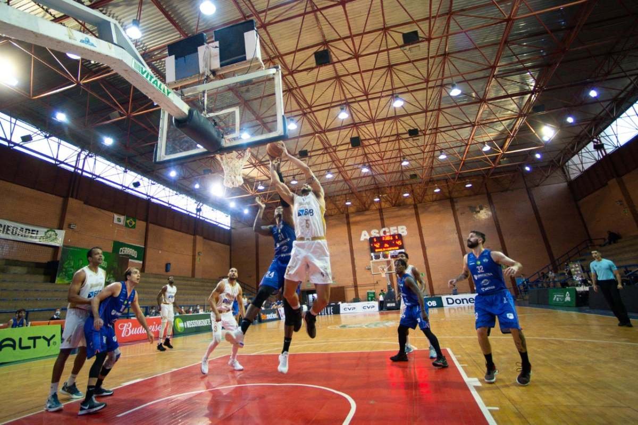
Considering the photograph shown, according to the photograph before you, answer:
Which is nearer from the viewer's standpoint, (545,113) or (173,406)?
(173,406)

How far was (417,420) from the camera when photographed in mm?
2756

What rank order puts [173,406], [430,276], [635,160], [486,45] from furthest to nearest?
[430,276] → [635,160] → [486,45] → [173,406]

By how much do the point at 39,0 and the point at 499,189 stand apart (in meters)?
31.9

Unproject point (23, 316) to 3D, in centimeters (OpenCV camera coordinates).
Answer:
(-1031, 364, 1048)

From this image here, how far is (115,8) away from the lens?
36.6ft

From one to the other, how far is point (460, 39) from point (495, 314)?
46.9 ft

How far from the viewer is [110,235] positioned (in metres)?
20.9

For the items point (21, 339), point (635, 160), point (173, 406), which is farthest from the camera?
point (635, 160)

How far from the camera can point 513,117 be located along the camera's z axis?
18.0 meters

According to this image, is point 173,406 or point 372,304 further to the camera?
point 372,304

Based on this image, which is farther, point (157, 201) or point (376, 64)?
point (157, 201)

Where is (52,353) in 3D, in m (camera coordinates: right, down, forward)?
(-8.31, 4.41, 9.36)

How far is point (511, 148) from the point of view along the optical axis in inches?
964

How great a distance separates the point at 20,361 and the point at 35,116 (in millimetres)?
14616

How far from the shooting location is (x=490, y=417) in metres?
2.73

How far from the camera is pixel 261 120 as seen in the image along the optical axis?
58.9ft

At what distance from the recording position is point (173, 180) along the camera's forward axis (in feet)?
83.7

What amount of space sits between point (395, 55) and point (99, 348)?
15728 mm

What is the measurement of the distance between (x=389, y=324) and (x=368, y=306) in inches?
476

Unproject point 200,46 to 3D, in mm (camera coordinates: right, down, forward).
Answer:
(-2396, -3371, 6082)

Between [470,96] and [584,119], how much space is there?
33.7 ft

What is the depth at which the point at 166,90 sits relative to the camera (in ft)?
15.3
